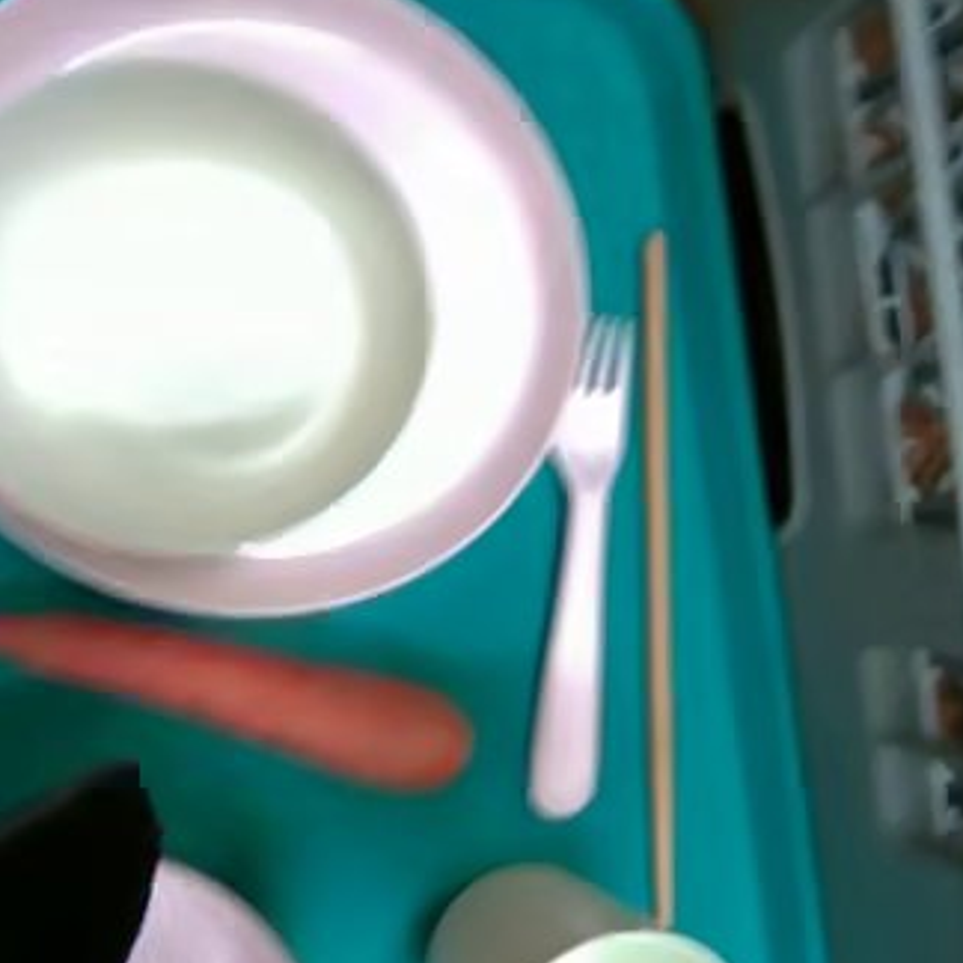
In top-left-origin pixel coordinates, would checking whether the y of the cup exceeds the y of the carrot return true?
yes
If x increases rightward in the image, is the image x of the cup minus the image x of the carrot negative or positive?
positive
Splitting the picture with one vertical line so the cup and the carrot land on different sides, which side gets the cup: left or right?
right
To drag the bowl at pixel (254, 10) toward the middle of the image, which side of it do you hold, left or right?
right
